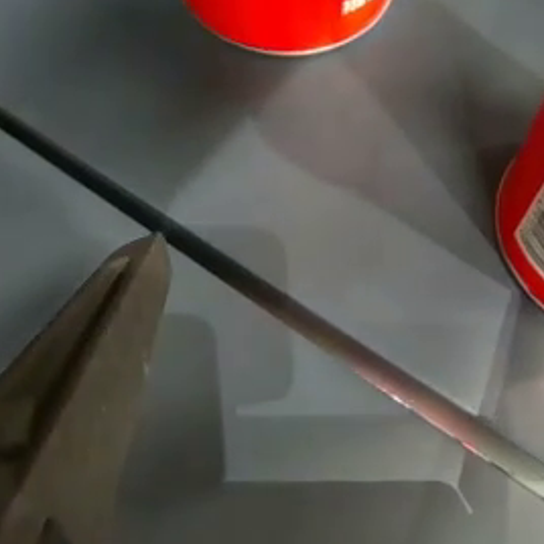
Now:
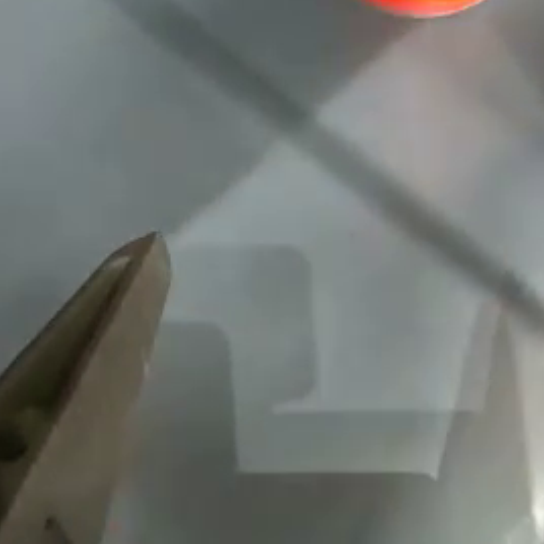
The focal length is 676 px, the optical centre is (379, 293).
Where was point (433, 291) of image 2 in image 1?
[332, 424]
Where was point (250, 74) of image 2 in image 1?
[78, 160]
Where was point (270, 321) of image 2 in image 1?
[128, 498]
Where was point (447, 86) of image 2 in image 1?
[327, 147]
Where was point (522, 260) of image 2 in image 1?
[439, 366]
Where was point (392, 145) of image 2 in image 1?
[266, 233]
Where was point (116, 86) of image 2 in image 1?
out of view
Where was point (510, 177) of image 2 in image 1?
[415, 257]
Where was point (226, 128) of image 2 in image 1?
[51, 239]
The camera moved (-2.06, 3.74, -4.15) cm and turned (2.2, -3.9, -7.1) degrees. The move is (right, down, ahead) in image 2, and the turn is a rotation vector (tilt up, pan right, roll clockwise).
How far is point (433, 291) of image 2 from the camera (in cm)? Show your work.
Same point in image 1: (332, 424)
Lens distortion: small
Without the rotation = (332, 424) rotated by (-2.2, 3.9, 7.1) degrees = (360, 447)
Parallax in y = 447 - 291 = 156 px
Pixels from centre = 447 - 293 = 154 px
Depth = (focal length * move down - pixels from centre * move ahead) / parallax = (676 * 3.74 - 154 * (-4.15)) / 156 = (2528.24 - (-639.1)) / 156 = 3167.34 / 156 = 20.3 cm
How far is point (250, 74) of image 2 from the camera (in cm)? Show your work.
Same point in image 1: (78, 160)
Lens distortion: small
Without the rotation = (78, 160) rotated by (-2.2, 3.9, 7.1) degrees = (150, 158)
Parallax in x = 150 - 250 = -100 px
Pixels from centre = 150 - 379 = -229 px
Depth = (focal length * move right - pixels from centre * move ahead) / parallax = (676 * (-2.06) - (-229) * (-4.15)) / (-100) = (-1392.56 - 950.35) / (-100) = -2342.91 / (-100) = 23.4 cm
